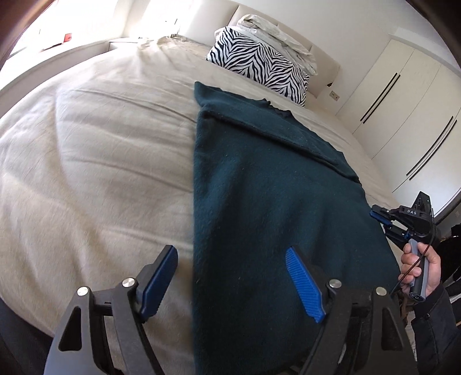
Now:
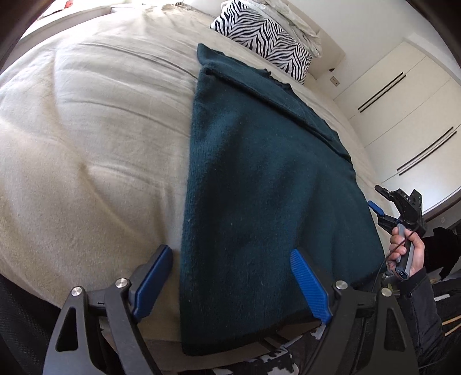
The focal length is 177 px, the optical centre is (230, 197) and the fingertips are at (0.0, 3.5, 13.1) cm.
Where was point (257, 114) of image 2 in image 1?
[259, 154]
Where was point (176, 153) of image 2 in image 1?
[181, 211]
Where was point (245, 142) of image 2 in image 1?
[249, 189]
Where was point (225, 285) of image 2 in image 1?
[235, 334]
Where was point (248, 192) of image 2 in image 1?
[254, 245]
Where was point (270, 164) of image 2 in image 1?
[275, 209]
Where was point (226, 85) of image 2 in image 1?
[226, 126]
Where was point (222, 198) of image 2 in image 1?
[227, 256]
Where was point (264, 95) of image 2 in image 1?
[265, 131]
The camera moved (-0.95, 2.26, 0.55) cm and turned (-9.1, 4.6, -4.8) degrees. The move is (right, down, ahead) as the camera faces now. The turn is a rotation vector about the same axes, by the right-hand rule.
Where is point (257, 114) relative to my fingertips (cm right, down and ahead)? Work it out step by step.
Same point in image 1: (259, 154)
Lens distortion: too large to triangulate
Estimated depth ~ 23.6 cm
Right of the camera ~ 4.0 cm
Down from the camera ~ -12.2 cm
From the fingertips = (right, down, depth) - fingertips = (4.0, -12.2, 23.6) - (0.0, 3.5, 13.1) = (4.0, -15.7, 10.5) cm
If I closed now, would that point be between the fingertips? no
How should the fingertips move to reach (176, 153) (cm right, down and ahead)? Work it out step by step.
Same point in image 1: (181, 211)
Lens distortion: too large to triangulate
Estimated depth ~ 13.6 cm
Right of the camera ~ -4.4 cm
Down from the camera ~ -3.6 cm
From the fingertips = (right, down, depth) - fingertips = (-4.4, -3.6, 13.6) - (0.0, 3.5, 13.1) = (-4.4, -7.1, 0.5) cm
If I closed now, would that point be between the fingertips? no
